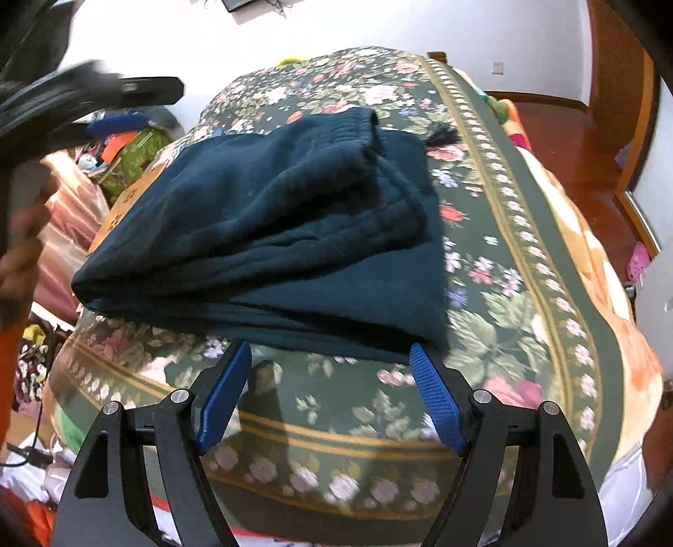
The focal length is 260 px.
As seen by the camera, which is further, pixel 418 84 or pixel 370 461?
pixel 418 84

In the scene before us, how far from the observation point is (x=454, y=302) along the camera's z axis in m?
0.14

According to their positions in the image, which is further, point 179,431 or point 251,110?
point 251,110

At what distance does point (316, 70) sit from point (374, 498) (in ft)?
2.54

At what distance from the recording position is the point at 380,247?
0.13 metres

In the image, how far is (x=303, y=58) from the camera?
105.1 centimetres

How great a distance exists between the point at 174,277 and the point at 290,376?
0.09m

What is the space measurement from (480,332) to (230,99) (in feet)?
2.67

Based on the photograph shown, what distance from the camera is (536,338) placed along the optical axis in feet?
0.35

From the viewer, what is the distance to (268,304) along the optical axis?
0.13 metres

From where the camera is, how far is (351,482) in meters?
0.08

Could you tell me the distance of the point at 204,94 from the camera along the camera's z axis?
1185mm

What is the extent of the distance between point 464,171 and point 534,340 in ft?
0.58

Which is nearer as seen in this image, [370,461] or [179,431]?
[179,431]

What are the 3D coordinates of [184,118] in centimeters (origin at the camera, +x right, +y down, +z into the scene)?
(-98.6, -108.9, 130.4)

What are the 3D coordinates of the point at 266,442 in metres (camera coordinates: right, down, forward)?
(-0.028, 0.072, 0.096)

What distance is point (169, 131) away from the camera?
1332 millimetres

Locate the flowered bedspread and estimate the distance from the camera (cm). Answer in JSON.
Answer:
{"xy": [505, 320], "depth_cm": 12.2}
